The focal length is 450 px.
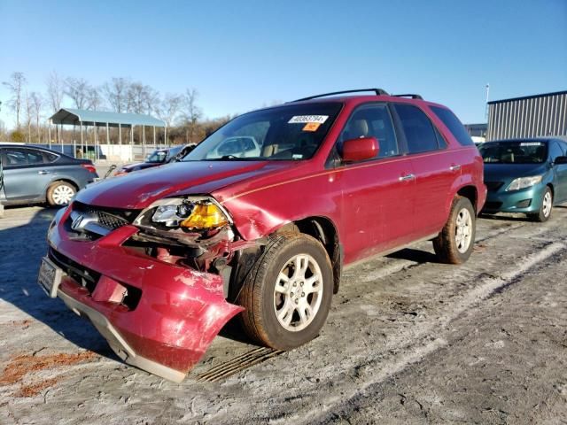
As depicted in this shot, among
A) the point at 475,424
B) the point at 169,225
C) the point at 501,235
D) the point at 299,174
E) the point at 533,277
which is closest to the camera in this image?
the point at 475,424

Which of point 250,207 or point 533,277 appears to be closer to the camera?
point 250,207

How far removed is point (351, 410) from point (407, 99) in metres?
3.25

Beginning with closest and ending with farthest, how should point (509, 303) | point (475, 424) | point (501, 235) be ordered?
1. point (475, 424)
2. point (509, 303)
3. point (501, 235)

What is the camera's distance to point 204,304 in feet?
7.79

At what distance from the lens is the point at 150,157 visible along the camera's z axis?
18.2 m

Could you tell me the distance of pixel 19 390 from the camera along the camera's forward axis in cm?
252

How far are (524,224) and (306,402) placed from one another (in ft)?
23.1

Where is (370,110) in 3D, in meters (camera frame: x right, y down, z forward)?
(0.77, -0.90, 3.96)

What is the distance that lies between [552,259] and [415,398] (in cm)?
383

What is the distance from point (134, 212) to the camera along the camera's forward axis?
264 centimetres

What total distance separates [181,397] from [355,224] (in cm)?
177

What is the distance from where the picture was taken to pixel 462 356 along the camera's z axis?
9.41ft

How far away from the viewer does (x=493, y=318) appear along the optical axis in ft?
11.5

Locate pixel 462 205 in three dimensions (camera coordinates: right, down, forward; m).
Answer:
(1.98, -0.07, 4.93)

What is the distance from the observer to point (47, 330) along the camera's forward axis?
131 inches

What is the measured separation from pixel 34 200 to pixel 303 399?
887cm

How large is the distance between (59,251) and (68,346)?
0.71 m

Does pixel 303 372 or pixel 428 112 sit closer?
pixel 303 372

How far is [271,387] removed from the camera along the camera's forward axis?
2.54m

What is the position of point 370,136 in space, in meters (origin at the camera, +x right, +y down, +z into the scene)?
(0.72, -0.63, 3.70)

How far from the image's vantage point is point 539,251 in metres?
5.78

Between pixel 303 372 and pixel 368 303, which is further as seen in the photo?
pixel 368 303
